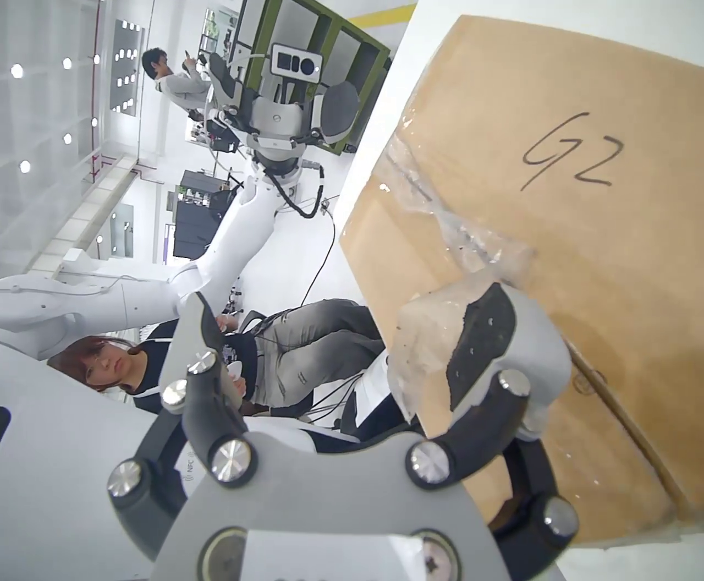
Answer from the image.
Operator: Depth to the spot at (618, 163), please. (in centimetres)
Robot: 10.7 cm.
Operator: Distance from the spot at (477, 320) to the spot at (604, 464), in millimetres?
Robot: 99 mm.
